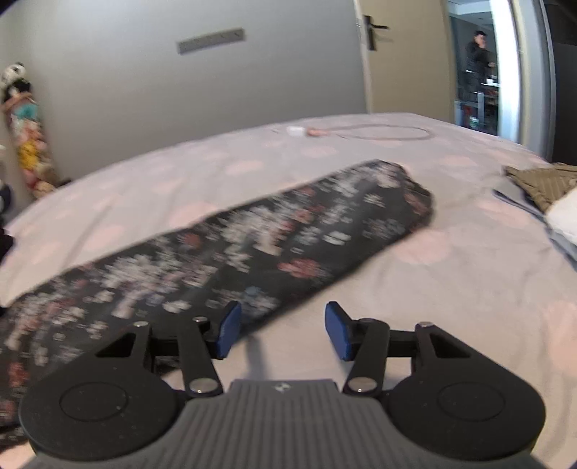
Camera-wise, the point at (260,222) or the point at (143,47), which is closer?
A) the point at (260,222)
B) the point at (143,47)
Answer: A) the point at (260,222)
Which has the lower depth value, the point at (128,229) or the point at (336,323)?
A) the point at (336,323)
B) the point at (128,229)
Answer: A) the point at (336,323)
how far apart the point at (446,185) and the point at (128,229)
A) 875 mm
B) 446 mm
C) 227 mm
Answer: B) 446 mm
